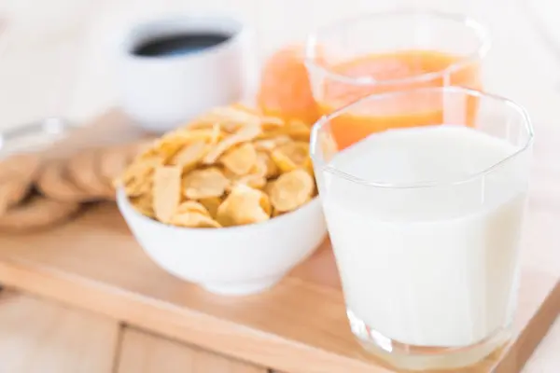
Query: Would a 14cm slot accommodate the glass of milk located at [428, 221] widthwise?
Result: yes
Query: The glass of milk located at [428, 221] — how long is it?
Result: about 10.6cm
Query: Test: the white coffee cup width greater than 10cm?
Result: no
